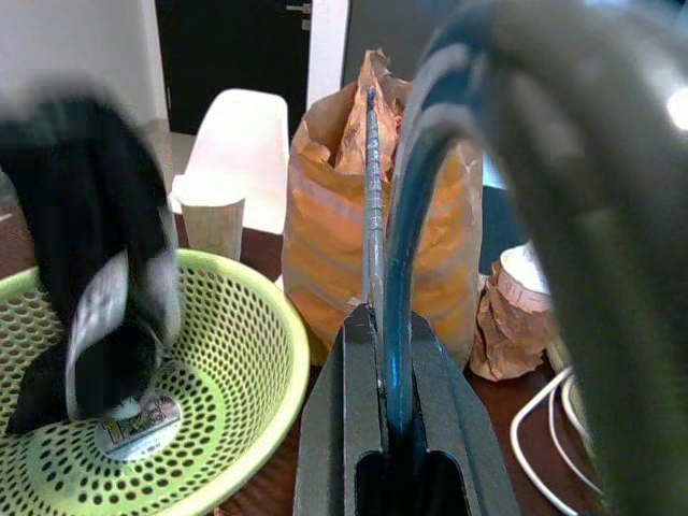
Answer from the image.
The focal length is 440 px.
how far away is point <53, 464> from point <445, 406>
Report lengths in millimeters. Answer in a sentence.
I'd say 425 millimetres.
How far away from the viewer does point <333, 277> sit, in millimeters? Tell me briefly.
Approximately 356 millimetres.
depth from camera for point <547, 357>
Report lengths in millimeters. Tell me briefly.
Somewhere near 495 millimetres.
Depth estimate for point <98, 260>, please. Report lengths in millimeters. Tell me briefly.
Roughly 327 millimetres from the viewpoint.
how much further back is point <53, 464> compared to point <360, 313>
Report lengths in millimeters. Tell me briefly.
274 millimetres.
